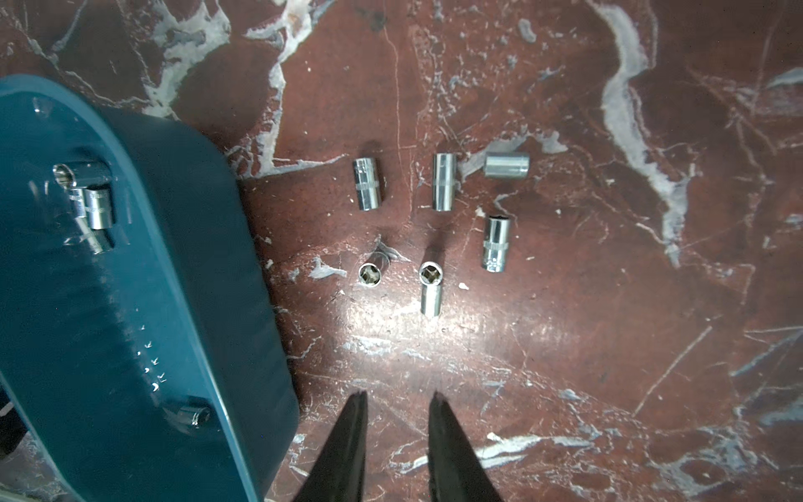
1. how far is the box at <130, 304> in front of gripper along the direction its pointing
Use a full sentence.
Counting only the direction the gripper points, the box at <130, 304> is ahead of the jaw tips by 0.115 m.
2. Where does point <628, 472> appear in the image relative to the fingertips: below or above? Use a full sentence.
Point <628, 472> appears below the fingertips in the image.
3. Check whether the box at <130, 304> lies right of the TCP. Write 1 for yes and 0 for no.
0
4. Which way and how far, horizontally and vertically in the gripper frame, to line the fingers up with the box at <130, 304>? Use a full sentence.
Aligning the claw with the box at <130, 304> in the gripper frame takes 0.210 m to the left and 0.049 m down.
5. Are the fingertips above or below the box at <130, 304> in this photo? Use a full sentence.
In the photo, the fingertips are below the box at <130, 304>.
